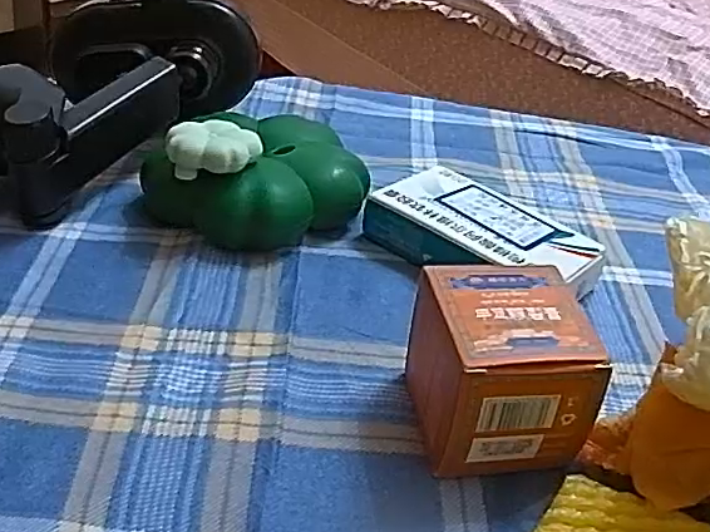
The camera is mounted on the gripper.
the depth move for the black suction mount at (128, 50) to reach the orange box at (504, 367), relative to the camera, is closer
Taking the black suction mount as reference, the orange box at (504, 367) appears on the right side in the photo.
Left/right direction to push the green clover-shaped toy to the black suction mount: left.
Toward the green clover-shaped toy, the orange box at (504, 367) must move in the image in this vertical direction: up.
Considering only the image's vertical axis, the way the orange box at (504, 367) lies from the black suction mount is down.
